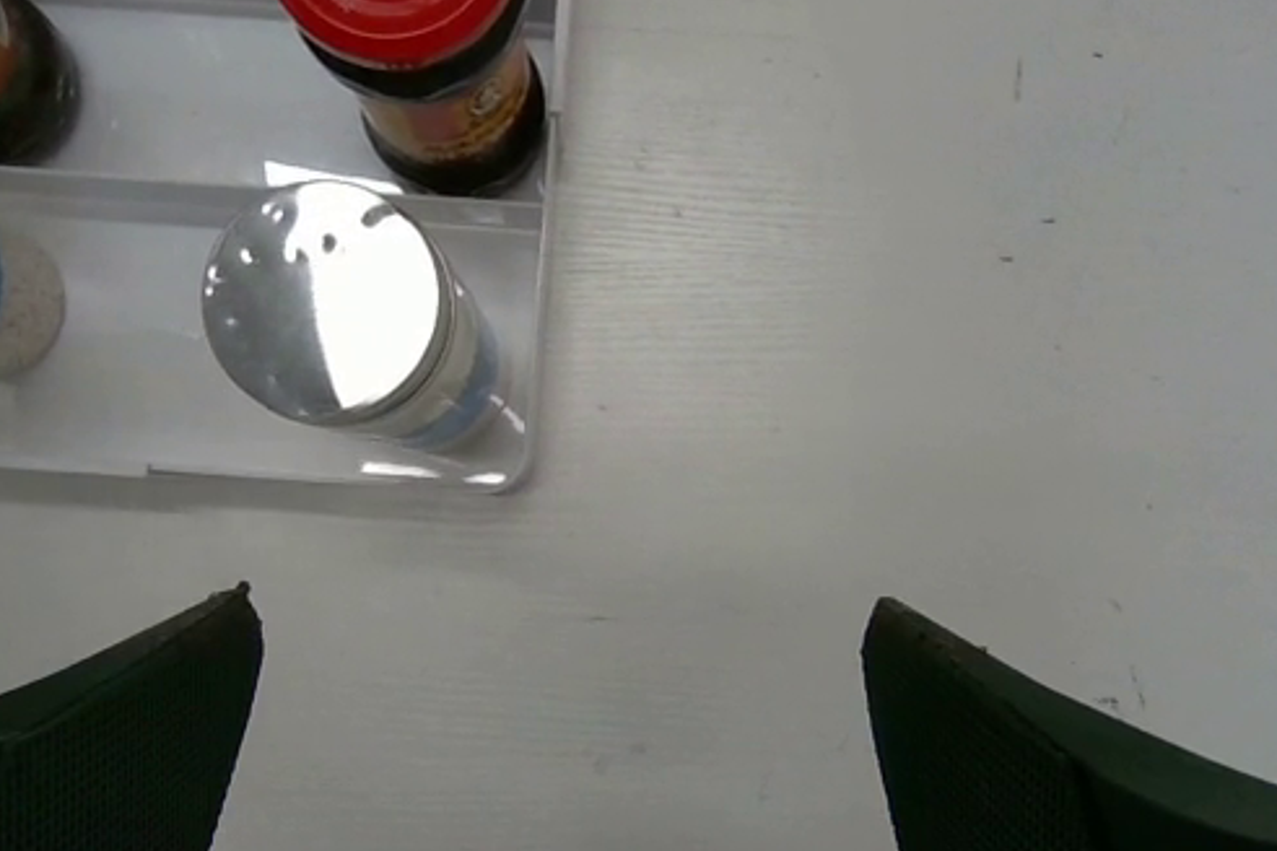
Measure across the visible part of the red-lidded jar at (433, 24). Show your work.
Actual span ≈ 5.7 cm
Opposite edges: (308, 41), (521, 13)
Span in pixels = √((521 − 308)² + (41 − 13)²) = 215 px
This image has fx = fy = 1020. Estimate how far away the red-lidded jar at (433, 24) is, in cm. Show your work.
Distance from the camera = focal length × actual span / span in pixels = 1020 × 5.7 / 215 = 27.0 cm
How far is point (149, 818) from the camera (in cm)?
11.5
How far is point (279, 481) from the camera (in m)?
0.39
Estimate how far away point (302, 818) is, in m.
0.39
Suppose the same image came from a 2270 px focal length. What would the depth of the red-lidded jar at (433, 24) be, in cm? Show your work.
Distance from the camera = focal length × actual span / span in pixels = 2270 × 5.7 / 215 = 60.2 cm
